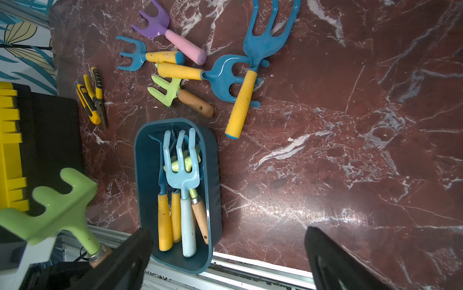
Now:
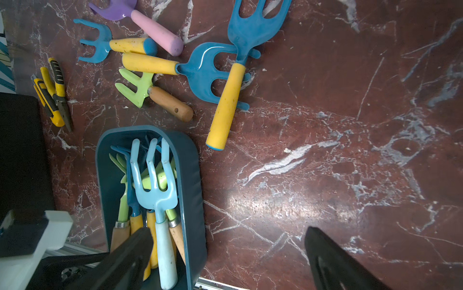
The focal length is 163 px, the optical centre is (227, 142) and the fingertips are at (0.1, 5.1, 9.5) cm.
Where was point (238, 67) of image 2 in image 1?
[251, 73]
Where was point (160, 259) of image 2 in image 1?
[184, 230]
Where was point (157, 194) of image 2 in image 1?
[183, 175]
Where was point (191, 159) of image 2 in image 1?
[212, 147]
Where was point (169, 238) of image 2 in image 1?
[191, 213]
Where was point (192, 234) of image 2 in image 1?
[211, 210]
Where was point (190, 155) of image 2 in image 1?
[211, 143]
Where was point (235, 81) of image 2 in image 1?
[249, 84]
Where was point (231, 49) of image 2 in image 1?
[246, 60]
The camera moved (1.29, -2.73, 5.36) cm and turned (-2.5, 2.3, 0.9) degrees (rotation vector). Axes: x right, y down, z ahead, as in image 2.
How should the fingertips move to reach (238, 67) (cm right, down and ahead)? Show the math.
Same point in image 1: (251, 73)
Lens distortion: small
Corrected for the turn = (251, 73) rotated by (2.5, -2.3, -0.9) degrees = (244, 64)
Parallax in x = 244 − 238 = 6 px, too small to triangulate
Depth ≈ 19.8 cm
Right of the camera ≈ 1.4 cm
Down from the camera ≈ -8.5 cm
Offset = (right, down, depth) − fingertips = (1.4, -8.5, 19.8) − (0.1, 5.1, 9.5) = (1.3, -13.6, 10.3) cm
If I closed now, would that point be between the fingertips? no
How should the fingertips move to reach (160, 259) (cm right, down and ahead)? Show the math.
Same point in image 1: (184, 230)
Lens distortion: small
Corrected for the turn = (184, 230) rotated by (2.5, -2.3, -0.9) degrees = (179, 223)
Parallax in y = 223 − 259 = -36 px
Pixels from centre = 223 − 142 = 81 px
Depth = (focal length × move down − pixels from centre × move ahead) ÷ parallax = (163 × (-2.73) − 81 × 5.36) ÷ (-36) = (-444.99 − 434.16) ÷ (-36) = -879.15 ÷ (-36) = 24.4 cm
Right of the camera ≈ -9.9 cm
Down from the camera ≈ 16.3 cm
Offset = (right, down, depth) − fingertips = (-9.9, 16.3, 24.4) − (0.1, 5.1, 9.5) = (-10.0, 11.2, 14.9) cm
If I closed now, would that point be between the fingertips? no
